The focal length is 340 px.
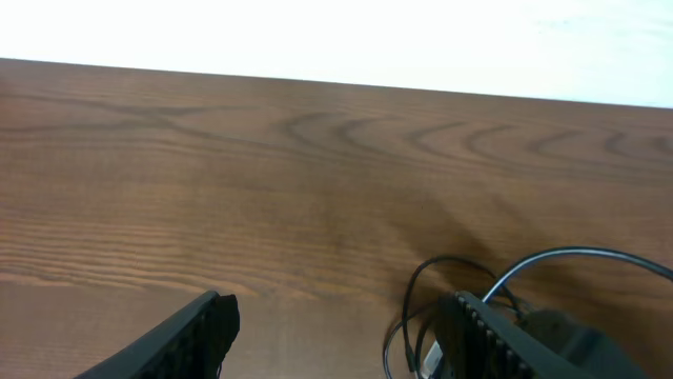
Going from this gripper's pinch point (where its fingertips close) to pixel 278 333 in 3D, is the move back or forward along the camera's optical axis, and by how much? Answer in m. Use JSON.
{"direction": "forward", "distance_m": 0.306}

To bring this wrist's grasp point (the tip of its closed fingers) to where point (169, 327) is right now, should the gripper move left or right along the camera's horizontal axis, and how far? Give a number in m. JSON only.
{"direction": "left", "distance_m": 0.033}

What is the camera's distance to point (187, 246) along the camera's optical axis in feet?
1.44

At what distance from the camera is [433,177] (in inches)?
20.07

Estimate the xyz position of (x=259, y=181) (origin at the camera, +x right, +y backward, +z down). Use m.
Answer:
(-0.114, -0.487, -0.012)

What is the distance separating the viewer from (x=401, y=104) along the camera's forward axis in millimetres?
566

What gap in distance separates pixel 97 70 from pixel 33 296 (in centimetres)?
36.3

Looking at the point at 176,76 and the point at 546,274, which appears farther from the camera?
the point at 176,76

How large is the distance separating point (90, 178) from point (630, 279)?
755 millimetres

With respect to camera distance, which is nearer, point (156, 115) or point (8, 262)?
point (8, 262)

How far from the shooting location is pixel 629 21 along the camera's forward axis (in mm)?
462

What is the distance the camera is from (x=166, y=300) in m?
0.41

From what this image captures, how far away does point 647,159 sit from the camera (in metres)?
0.55

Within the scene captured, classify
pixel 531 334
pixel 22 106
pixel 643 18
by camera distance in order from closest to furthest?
pixel 531 334
pixel 643 18
pixel 22 106

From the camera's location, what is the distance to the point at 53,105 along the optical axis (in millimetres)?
523

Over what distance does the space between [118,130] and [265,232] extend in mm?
283

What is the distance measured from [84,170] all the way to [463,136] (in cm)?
56.5

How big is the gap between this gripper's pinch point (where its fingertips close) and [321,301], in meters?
0.34

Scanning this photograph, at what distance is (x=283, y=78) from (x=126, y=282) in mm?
379

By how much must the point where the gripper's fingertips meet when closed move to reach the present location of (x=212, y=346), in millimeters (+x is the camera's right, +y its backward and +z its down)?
(-26, 22, 0)

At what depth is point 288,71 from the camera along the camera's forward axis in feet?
1.84

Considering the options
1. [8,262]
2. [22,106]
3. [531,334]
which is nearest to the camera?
[531,334]

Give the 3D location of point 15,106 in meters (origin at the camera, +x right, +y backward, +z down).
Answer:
(-0.496, -0.518, -0.127)

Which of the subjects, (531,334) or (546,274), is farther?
(546,274)

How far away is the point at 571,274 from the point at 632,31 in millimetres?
350

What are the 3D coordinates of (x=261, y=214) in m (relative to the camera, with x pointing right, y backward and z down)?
(-0.106, -0.465, 0.033)

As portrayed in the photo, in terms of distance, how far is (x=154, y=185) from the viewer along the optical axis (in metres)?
0.47
